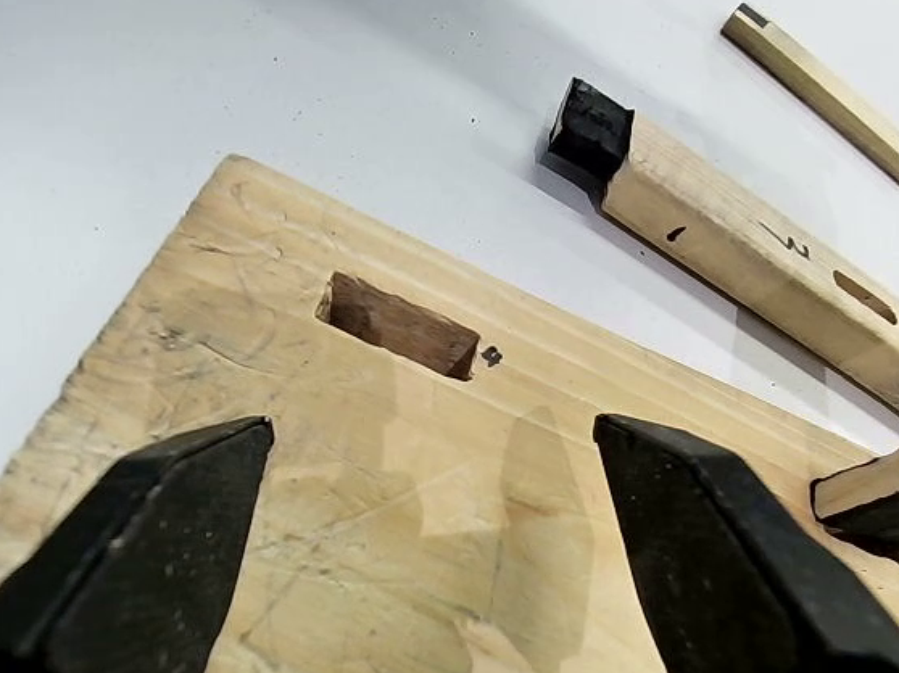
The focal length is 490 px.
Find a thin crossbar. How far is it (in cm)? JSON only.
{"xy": [822, 89], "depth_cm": 28.9}
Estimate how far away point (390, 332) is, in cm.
13.5
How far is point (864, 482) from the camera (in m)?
0.130
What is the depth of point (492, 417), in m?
0.119
